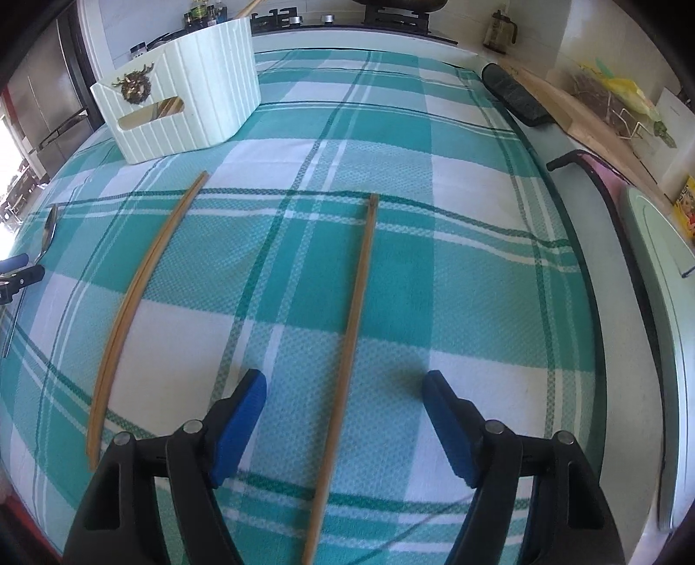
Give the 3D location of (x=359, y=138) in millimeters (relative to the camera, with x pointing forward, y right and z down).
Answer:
(205, 15, -143)

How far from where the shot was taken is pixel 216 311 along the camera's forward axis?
0.439 ft

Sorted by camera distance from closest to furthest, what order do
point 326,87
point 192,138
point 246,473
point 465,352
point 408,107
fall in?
1. point 246,473
2. point 465,352
3. point 192,138
4. point 408,107
5. point 326,87

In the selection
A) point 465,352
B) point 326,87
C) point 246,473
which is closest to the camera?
point 246,473

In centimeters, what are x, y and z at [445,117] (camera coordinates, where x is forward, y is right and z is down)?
(23.5, 11.7, -20.9)

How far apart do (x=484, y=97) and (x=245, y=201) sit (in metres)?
0.40

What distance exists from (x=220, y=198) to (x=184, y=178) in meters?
0.06

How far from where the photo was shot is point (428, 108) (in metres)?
0.25

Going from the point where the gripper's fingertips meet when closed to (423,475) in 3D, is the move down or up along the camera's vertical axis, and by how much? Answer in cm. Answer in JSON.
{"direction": "down", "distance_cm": 4.4}

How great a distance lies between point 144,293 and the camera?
13.8 centimetres

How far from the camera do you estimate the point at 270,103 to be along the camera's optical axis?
0.25 m

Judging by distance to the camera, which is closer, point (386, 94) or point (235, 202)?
point (235, 202)

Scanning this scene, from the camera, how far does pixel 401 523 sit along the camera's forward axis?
8.9 centimetres

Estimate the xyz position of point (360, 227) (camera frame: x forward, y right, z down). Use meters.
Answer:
(0.158, 0.010, -0.044)

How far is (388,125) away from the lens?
0.22 m

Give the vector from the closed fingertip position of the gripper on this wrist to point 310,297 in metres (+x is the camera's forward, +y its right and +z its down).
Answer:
(0.009, -0.018, -0.038)

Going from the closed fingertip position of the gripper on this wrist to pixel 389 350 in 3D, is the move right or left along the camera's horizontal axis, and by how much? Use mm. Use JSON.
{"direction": "right", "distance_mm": 21}

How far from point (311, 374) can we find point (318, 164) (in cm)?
15.4

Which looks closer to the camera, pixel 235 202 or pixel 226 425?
pixel 226 425

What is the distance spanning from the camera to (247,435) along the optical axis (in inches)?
3.41

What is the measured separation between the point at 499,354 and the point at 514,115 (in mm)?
300

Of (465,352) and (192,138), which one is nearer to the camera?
(465,352)

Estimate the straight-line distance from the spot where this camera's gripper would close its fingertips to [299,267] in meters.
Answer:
0.06

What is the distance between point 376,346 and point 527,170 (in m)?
0.23

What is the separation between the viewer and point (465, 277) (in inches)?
5.62

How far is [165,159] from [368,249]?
0.783 feet

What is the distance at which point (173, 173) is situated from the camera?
192mm
